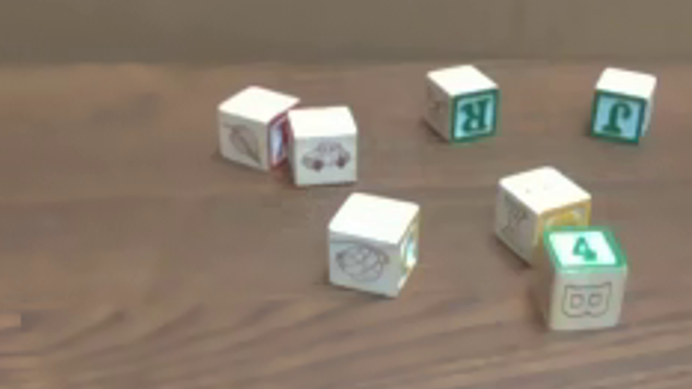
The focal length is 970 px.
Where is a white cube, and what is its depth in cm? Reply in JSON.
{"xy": [378, 224], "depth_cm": 39.8}
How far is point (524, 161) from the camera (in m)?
0.516
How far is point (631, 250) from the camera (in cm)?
44.7
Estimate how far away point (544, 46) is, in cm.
64.3
